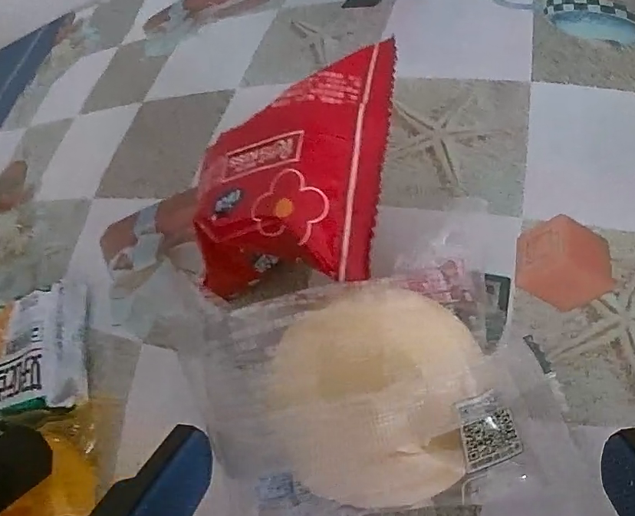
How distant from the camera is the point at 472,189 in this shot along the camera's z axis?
0.496ft

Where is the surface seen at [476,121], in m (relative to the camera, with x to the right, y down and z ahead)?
(0.057, -0.051, 0.162)

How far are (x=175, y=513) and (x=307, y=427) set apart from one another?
3.6cm

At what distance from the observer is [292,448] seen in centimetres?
10.0

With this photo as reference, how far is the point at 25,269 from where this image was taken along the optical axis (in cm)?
22.9

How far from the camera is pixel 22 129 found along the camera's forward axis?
0.993 ft

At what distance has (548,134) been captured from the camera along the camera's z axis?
14.9 centimetres

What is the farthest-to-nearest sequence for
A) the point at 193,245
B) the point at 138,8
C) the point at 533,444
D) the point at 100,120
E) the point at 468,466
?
the point at 138,8
the point at 100,120
the point at 193,245
the point at 533,444
the point at 468,466

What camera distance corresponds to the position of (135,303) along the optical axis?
18.6 cm

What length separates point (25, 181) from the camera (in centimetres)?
26.7

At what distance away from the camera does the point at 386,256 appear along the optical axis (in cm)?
15.3

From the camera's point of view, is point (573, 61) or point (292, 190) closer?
point (292, 190)

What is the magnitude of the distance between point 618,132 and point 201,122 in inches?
7.09

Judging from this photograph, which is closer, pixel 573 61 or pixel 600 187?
pixel 600 187

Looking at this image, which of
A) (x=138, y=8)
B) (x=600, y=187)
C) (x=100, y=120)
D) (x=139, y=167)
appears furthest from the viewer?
(x=138, y=8)

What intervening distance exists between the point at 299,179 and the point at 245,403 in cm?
5.5

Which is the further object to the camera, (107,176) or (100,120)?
(100,120)

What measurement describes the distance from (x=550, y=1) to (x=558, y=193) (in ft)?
0.356

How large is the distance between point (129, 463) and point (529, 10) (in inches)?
9.93

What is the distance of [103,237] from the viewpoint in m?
0.210

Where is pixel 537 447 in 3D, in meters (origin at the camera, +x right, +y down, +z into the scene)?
(0.059, 0.052, 0.113)

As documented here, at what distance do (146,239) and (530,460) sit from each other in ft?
0.561

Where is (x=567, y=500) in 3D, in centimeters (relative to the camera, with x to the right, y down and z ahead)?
(6.6, 6.6, 10.3)
